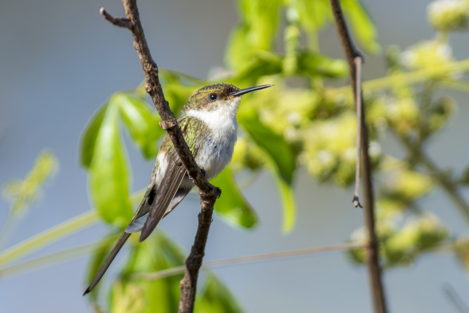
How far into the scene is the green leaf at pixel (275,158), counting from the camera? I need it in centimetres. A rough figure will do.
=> Looks like 30cm.
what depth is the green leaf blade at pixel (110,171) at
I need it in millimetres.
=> Roughly 285mm.
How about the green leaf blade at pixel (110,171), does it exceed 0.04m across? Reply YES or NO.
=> NO
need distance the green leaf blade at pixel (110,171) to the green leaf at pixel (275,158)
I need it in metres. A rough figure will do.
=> It's about 0.06m.
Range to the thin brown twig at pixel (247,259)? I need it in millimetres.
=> Roughly 252mm.
